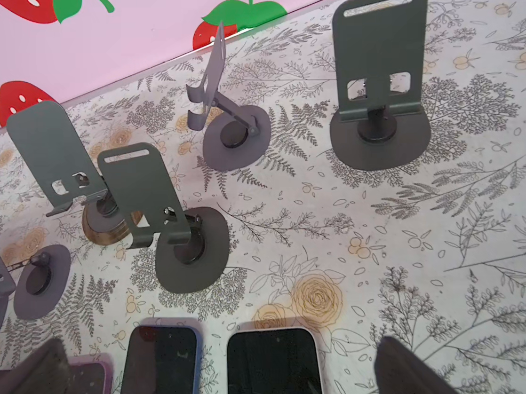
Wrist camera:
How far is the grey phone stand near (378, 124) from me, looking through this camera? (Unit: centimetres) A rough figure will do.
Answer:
Depth: 29 cm.
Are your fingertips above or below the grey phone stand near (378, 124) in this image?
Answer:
In the image, the fingertips are below the grey phone stand near (378, 124).
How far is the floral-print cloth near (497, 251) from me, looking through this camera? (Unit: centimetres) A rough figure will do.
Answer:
The depth is 22 cm.
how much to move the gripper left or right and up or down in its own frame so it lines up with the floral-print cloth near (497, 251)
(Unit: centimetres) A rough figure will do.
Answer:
Shift 19 cm right and 5 cm down.
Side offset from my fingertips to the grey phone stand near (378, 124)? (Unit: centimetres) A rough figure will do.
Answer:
Approximately 15 cm right.
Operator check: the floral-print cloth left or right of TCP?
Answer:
Going by the photo, right.
